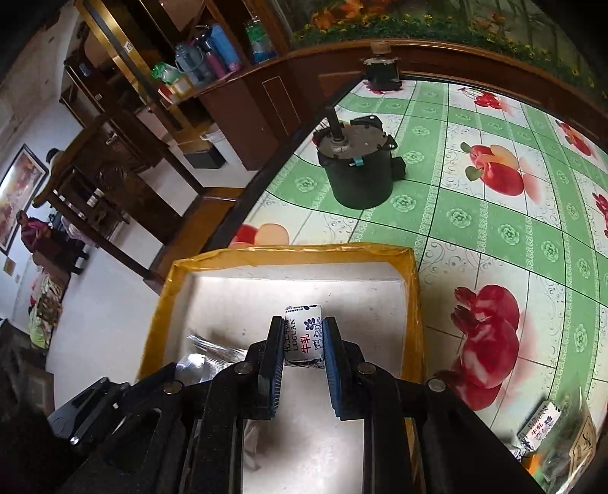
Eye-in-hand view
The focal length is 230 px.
**Question:** How far away does the green fruit-print tablecloth at <475, 228> sit from the point where this was shot (inches)?
**Answer:** 5.9 in

**Question:** Estimate depth: the small white candy at <304, 338>. Report lengths in inches.
**Answer:** 4.6 in

**Question:** In this image, which is closer: pixel <450, 138> or pixel <456, 186>?
**Answer:** pixel <456, 186>

**Question:** Where along the depth axis is the foil packet at <205, 350>, counting from the camera (inches)?
**Answer:** 6.2 in

